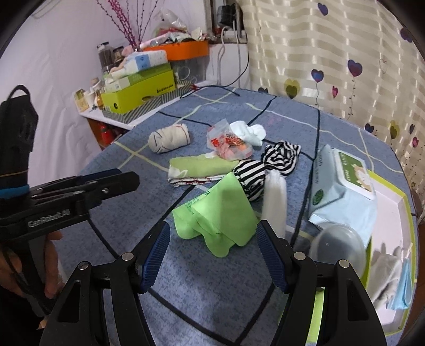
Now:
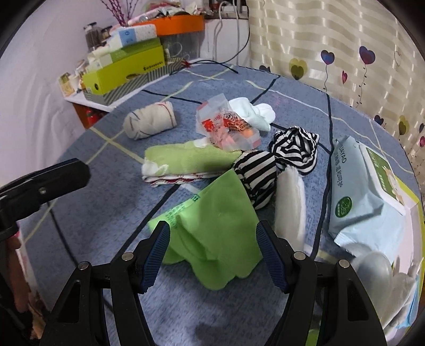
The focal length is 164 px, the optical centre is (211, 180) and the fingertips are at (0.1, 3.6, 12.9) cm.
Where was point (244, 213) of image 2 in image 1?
[241, 202]
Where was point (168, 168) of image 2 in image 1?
[187, 172]
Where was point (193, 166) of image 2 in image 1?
[205, 171]
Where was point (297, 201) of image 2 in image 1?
[280, 194]
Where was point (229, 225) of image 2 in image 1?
[231, 210]
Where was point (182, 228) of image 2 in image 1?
[197, 213]
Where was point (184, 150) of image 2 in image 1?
[198, 160]
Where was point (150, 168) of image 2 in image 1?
[174, 172]
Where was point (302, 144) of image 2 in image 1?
[285, 154]
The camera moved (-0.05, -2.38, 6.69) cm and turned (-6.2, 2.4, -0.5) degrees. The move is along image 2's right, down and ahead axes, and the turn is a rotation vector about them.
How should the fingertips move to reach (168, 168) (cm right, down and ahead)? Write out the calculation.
In image 1: (187, 172)
Lens distortion: small
Corrected for the turn = (187, 172) rotated by (6.2, -2.4, 0.5) degrees = (180, 154)
Parallax in y = 154 - 168 = -14 px
Pixels from centre = 154 - 180 = -26 px
Depth = (focal length * move down - pixels from centre * move ahead) / parallax = (164 * (-2.38) - (-26) * 6.69) / (-14) = (-390.32 - (-173.94)) / (-14) = -216.38 / (-14) = 15.5 cm
Right of the camera: about -4.2 cm
Down from the camera: about -1.2 cm
From the fingertips = (right, down, depth) - fingertips = (-4.2, -1.2, 15.5) - (0.1, 3.6, 12.9) = (-4.3, -4.8, 2.6) cm
Between the fingers? no
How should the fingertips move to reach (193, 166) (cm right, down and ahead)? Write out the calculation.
In image 1: (205, 171)
Lens distortion: small
Corrected for the turn = (205, 171) rotated by (6.2, -2.4, 0.5) degrees = (198, 153)
Parallax in y = 153 - 166 = -13 px
Pixels from centre = 153 - 180 = -27 px
Depth = (focal length * move down - pixels from centre * move ahead) / parallax = (164 * (-2.38) - (-27) * 6.69) / (-13) = (-390.32 - (-180.63)) / (-13) = -209.69 / (-13) = 16.1 cm
Right of the camera = (x - centre x) * depth / focal length = (193 - 211) * 16.1 / 164 = -1.8 cm
Down from the camera = (y - centre y) * depth / focal length = (166 - 180) * 16.1 / 164 = -1.4 cm
From the fingertips = (right, down, depth) - fingertips = (-1.8, -1.4, 16.1) - (0.1, 3.6, 12.9) = (-1.9, -5.0, 3.2) cm
Between the fingers? no
